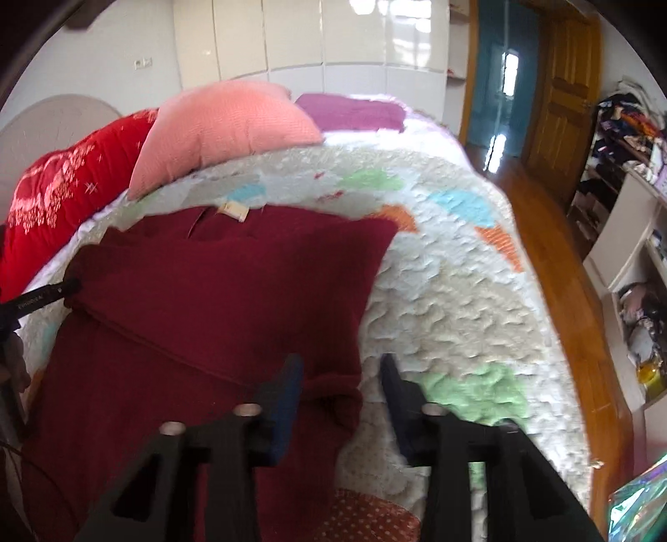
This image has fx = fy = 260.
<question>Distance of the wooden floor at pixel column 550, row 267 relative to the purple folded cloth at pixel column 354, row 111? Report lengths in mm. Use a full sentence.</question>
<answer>In the real scene, the purple folded cloth at pixel column 354, row 111 and the wooden floor at pixel column 550, row 267 are separated by 1209 mm, point to point.</answer>
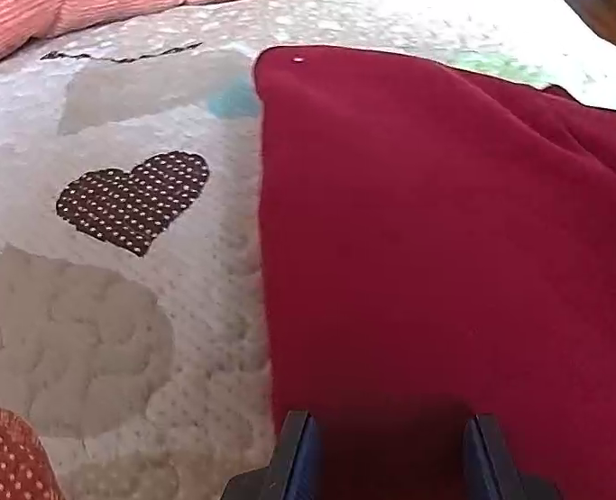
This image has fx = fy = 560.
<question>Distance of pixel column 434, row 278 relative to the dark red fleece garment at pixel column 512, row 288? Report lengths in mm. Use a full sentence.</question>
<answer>In the real scene, the dark red fleece garment at pixel column 512, row 288 and pixel column 434, row 278 are separated by 23 mm, point to point.</answer>
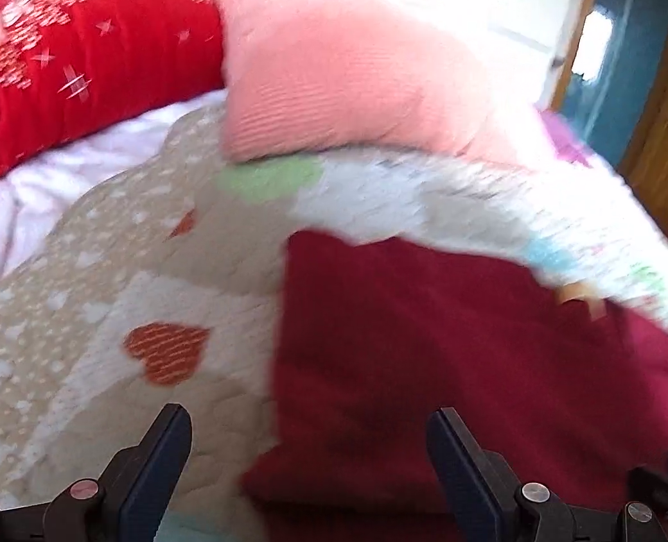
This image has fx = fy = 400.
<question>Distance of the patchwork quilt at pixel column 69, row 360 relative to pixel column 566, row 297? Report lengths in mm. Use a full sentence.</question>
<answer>In the real scene, pixel column 566, row 297 and the patchwork quilt at pixel column 69, row 360 are separated by 323 mm, point to point.</answer>
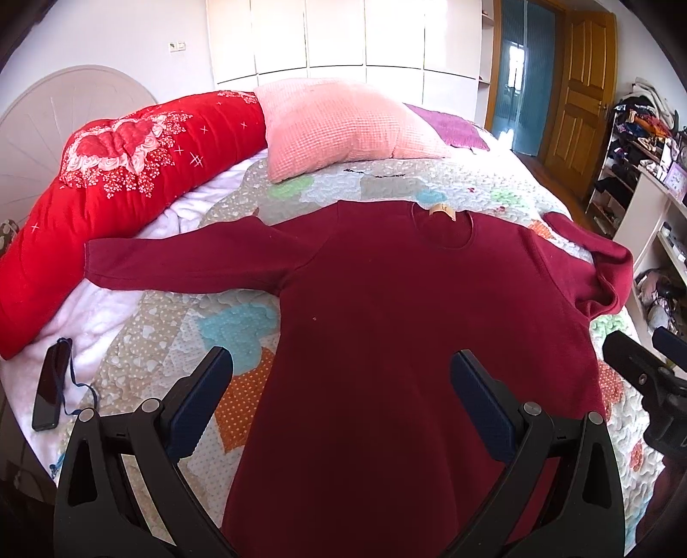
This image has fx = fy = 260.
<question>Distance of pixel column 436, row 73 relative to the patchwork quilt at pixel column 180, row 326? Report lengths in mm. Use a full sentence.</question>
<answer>In the real scene, the patchwork quilt at pixel column 180, row 326 and pixel column 436, row 73 are separated by 2093 mm, point to point.</answer>
